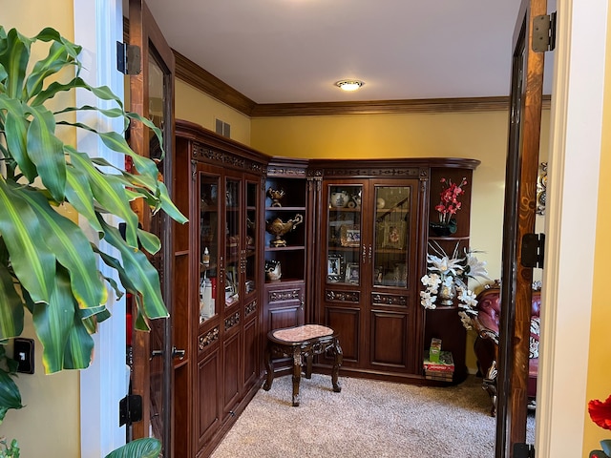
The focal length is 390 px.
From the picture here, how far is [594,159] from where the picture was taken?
911mm

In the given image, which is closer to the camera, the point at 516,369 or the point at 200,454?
the point at 516,369

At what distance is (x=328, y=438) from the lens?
2.75 meters

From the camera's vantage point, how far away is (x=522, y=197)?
1067mm

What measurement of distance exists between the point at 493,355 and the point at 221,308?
7.39ft

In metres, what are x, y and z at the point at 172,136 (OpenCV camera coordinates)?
(-0.54, -0.38, 1.61)

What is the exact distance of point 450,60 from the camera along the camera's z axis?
2.73 metres

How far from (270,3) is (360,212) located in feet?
6.97

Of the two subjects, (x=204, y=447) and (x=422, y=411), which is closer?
(x=204, y=447)

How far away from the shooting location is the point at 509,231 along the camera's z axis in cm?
128

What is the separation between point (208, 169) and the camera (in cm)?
244

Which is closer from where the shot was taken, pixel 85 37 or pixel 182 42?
pixel 85 37

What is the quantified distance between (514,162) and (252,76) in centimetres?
239

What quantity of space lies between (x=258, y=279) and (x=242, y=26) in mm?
1978

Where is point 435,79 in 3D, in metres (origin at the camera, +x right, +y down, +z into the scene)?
(1.05, -1.20, 3.17)

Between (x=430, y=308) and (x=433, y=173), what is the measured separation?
1.31 metres

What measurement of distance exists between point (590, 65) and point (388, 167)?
2702mm

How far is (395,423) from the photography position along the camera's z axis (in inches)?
117

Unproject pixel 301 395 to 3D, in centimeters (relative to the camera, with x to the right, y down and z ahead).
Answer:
(-4, 142, 336)

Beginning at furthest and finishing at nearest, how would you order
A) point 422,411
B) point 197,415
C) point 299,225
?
point 299,225
point 422,411
point 197,415

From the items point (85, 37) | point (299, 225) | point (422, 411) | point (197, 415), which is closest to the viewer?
point (85, 37)

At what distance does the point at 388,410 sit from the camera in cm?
315

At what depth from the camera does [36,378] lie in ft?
3.70
